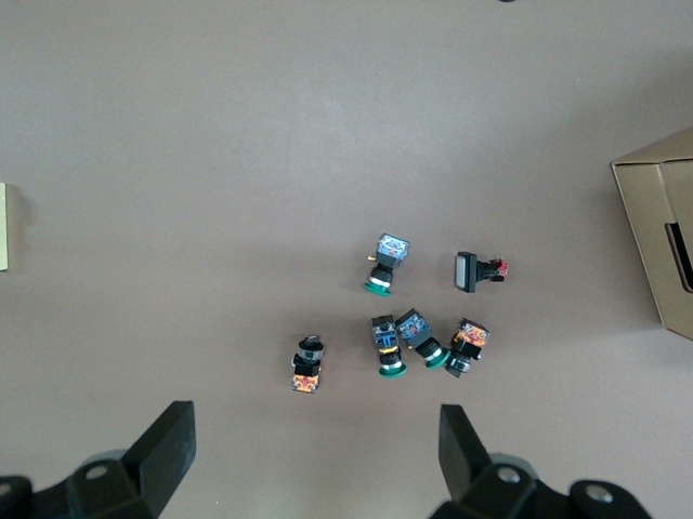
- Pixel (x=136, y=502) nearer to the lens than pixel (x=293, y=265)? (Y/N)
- Y
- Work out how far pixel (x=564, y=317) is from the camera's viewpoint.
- 0.578 m
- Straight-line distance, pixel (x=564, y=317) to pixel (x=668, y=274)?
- 0.132 m
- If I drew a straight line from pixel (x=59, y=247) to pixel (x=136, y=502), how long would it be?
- 0.606 m
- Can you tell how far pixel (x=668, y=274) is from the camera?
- 0.515 m
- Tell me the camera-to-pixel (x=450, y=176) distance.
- 0.548 m
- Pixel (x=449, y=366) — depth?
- 0.569 m
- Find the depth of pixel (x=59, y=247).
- 0.578 m
